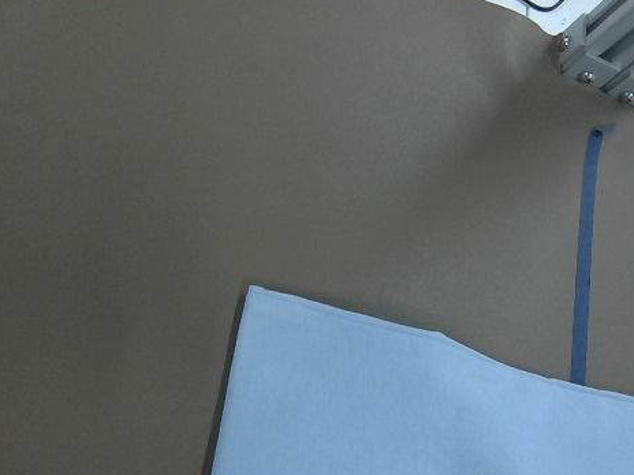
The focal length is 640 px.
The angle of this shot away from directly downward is 27 degrees.
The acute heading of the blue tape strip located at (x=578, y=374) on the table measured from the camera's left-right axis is 76 degrees.
